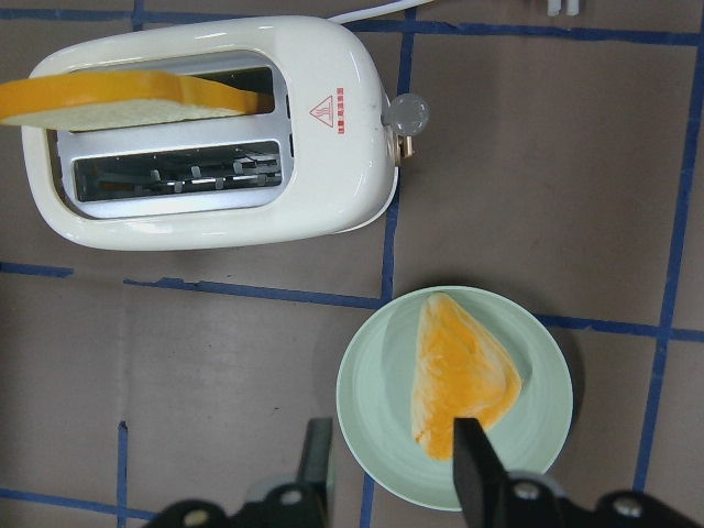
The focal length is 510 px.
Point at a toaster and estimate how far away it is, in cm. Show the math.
Pixel: (304, 169)
Edges: (25, 154), (427, 113)
Size in pixels = √((427 − 25)² + (154 − 113)²) = 404 px
Physical size ≈ 24.3 cm
Depth = focal length × physical size ÷ size in pixels = 510 × 24.3 ÷ 404 = 30.7 cm
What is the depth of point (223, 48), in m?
0.29
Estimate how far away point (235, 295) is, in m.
0.47
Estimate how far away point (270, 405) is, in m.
0.48
